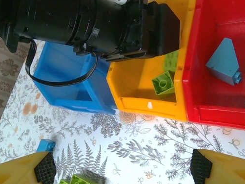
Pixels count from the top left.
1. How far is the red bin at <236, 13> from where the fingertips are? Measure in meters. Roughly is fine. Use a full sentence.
The red bin at <236, 13> lies roughly 0.28 m from the fingertips.
